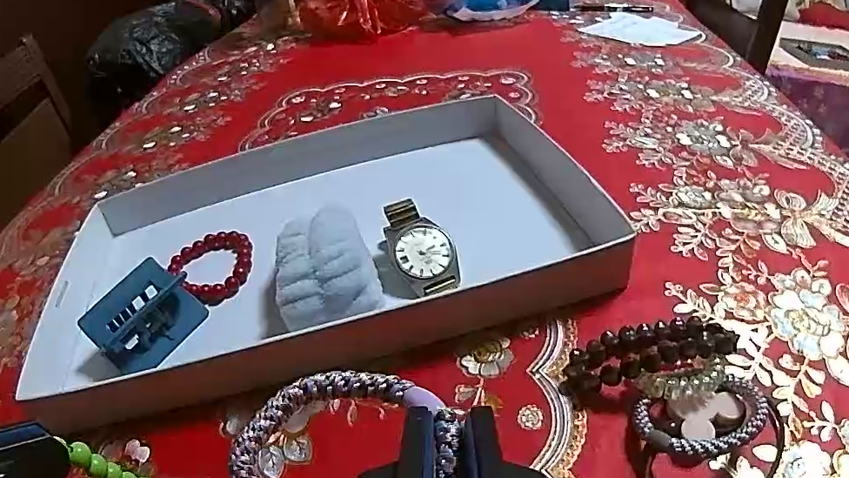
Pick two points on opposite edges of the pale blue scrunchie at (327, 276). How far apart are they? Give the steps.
Actual span ~ 4.9 cm
Edges: (276, 279), (369, 252)
Span in the image = sqrt((369 - 276)**2 + (279 - 252)**2) = 97 px
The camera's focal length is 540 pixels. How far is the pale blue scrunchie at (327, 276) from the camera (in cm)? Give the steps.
Depth = focal length * actual span / span in the image = 540 * 4.9 / 97 = 27.3 cm
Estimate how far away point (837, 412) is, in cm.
19.7
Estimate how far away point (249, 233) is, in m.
0.36
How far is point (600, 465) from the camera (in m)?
0.20
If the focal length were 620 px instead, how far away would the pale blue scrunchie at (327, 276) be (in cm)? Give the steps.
Depth = focal length * actual span / span in the image = 620 * 4.9 / 97 = 31.3 cm
